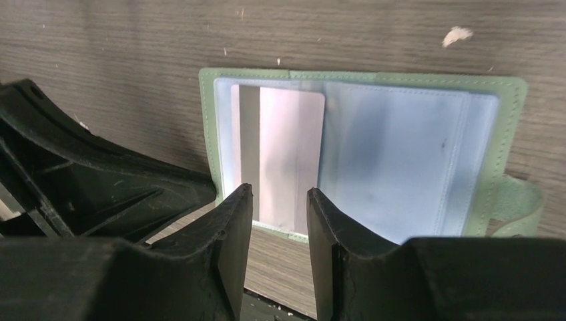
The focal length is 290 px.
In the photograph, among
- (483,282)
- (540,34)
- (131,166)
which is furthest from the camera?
(131,166)

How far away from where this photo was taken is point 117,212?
6.46 inches

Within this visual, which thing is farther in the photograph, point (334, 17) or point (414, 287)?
point (334, 17)

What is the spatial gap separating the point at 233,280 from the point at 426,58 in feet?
0.396

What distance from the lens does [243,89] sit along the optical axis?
164mm

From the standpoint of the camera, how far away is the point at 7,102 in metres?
0.124

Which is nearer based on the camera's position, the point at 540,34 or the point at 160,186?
the point at 540,34

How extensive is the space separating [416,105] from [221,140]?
115 millimetres

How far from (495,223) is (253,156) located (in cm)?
13.1

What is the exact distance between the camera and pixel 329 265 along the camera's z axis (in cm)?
7.7

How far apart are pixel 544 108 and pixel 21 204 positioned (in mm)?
228

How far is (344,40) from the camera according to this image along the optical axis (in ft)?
0.455

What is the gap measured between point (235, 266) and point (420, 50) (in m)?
0.118

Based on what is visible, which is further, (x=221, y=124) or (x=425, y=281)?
(x=221, y=124)

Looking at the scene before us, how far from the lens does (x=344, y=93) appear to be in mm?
143

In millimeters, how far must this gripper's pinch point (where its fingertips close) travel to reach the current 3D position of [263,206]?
41

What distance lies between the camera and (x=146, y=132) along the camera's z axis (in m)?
0.219

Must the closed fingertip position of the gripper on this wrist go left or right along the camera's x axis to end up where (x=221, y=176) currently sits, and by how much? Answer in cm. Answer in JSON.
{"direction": "left", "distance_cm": 4.0}

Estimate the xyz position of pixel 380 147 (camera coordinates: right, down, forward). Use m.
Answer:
(0.048, -0.007, 0.145)

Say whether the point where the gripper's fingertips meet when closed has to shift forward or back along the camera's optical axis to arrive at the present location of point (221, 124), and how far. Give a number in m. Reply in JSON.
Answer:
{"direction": "forward", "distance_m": 0.030}

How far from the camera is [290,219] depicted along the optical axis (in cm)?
18.2

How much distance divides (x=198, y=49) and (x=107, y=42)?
0.082 meters

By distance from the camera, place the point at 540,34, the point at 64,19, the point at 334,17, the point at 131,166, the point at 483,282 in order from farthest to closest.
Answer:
the point at 64,19 > the point at 131,166 > the point at 334,17 > the point at 540,34 > the point at 483,282

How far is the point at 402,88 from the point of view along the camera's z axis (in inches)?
5.15

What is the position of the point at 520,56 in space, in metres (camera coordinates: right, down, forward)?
(0.093, -0.041, 0.113)

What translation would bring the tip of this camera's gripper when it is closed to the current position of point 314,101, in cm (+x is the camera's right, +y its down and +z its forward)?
(1.8, -4.8, 0.2)

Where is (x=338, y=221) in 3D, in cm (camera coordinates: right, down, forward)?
(1.8, 2.0, 9.8)
